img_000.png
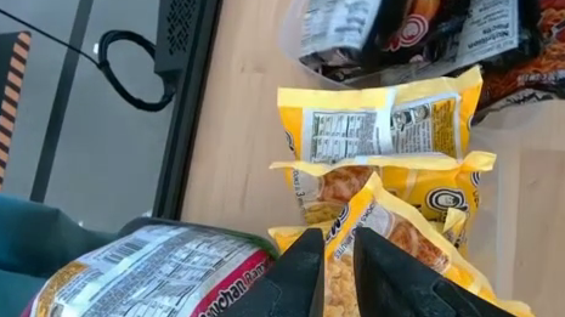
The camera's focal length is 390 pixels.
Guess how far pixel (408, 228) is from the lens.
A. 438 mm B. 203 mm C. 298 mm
B
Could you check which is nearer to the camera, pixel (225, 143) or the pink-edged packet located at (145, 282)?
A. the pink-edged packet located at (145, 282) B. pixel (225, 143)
A
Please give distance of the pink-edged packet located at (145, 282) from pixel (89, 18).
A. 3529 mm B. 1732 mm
B
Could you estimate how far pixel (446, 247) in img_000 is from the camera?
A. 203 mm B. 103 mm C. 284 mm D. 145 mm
A
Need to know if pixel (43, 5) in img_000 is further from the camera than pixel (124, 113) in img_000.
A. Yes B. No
A
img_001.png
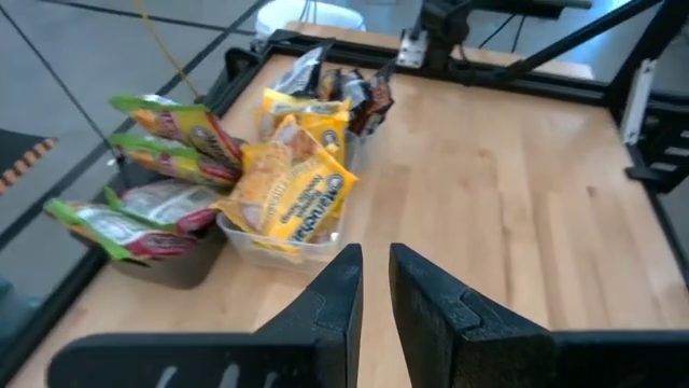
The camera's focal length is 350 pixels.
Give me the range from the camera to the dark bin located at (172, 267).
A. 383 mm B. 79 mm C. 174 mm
A
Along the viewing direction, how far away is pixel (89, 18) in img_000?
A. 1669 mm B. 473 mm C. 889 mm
A
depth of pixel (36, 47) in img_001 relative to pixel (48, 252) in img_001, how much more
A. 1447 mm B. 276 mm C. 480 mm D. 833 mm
D
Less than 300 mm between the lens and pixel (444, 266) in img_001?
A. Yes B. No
B
